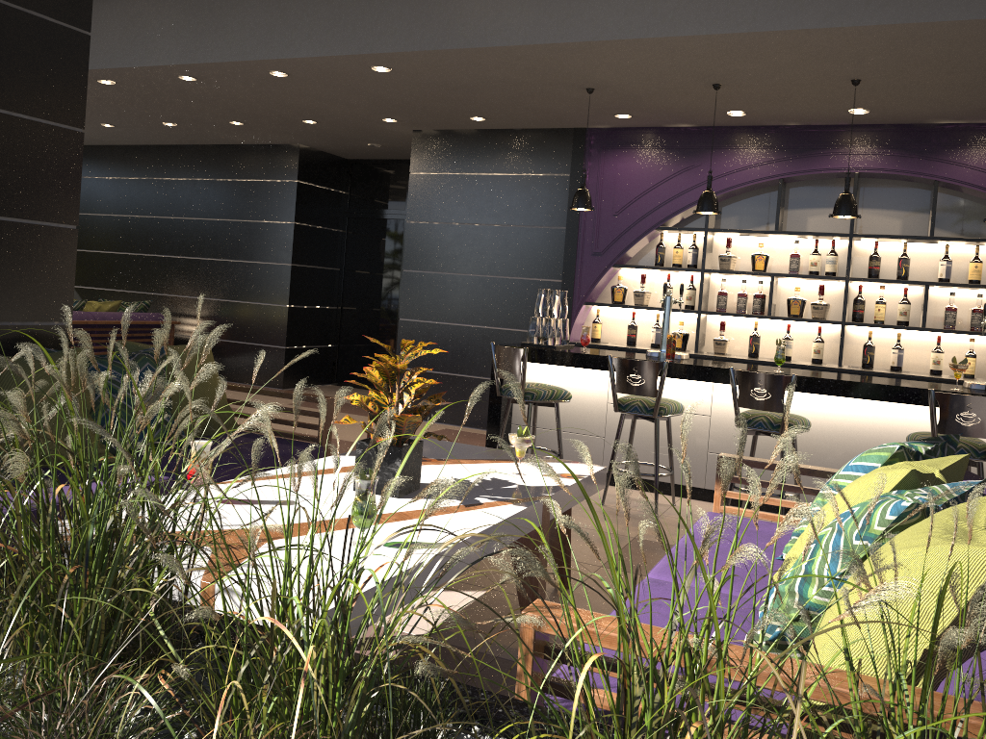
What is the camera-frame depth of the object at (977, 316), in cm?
630.0
